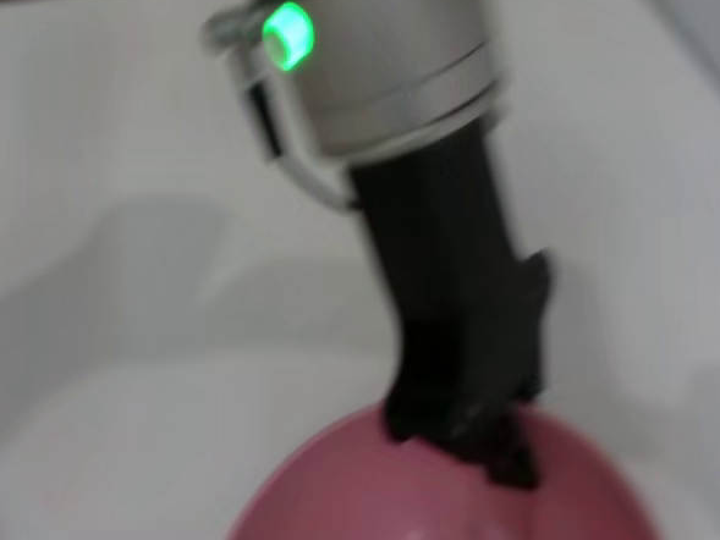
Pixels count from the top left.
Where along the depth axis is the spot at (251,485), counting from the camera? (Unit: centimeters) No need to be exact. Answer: 36 cm
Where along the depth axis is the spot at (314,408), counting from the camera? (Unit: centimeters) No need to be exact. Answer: 39 cm
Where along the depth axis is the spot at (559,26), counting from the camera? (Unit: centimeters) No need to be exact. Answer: 56 cm
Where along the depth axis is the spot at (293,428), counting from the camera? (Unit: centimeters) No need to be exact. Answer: 38 cm
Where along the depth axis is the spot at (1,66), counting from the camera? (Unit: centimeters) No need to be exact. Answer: 56 cm
